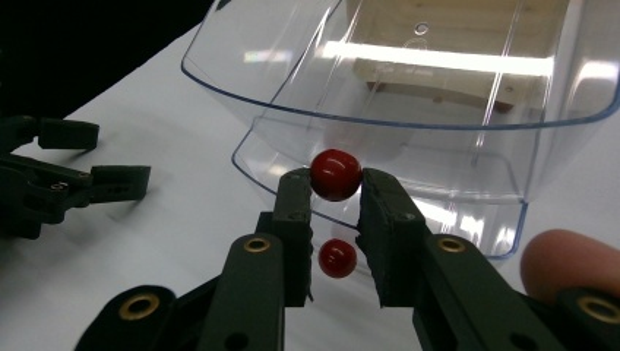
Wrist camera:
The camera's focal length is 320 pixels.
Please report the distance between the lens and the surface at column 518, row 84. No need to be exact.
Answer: roughly 229 mm
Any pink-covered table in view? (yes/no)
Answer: no
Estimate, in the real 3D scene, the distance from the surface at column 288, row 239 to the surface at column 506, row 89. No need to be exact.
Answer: roughly 225 mm
